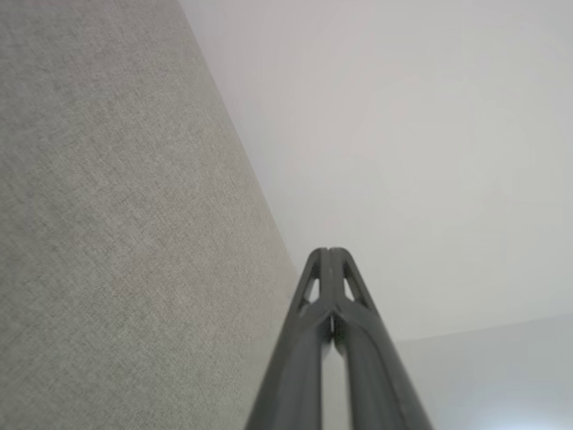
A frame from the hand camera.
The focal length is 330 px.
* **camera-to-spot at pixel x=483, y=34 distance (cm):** 43.6
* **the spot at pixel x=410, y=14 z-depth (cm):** 44.9
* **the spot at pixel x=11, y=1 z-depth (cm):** 18.5
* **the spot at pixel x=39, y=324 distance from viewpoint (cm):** 15.7
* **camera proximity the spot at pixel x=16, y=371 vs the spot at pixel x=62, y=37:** spot at pixel x=16, y=371
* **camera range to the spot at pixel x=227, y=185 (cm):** 35.0
